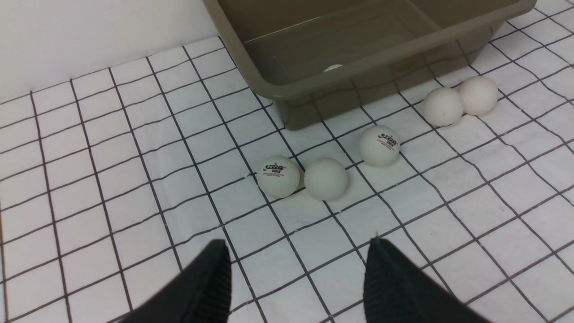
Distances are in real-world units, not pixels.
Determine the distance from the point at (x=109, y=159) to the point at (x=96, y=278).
13.0 cm.
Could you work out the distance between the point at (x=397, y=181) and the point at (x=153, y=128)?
26.6 cm.
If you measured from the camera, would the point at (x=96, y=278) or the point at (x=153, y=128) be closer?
The point at (x=96, y=278).
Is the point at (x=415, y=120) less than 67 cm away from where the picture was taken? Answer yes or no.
Yes.
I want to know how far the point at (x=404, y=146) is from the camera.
41.2 cm.
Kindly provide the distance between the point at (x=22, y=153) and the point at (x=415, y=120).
42.1 cm.
